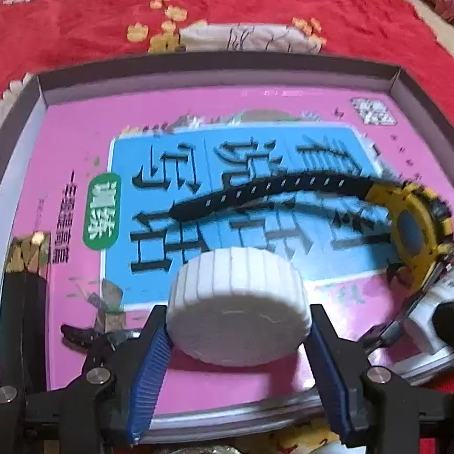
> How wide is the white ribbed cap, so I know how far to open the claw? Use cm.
5
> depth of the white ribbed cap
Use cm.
10
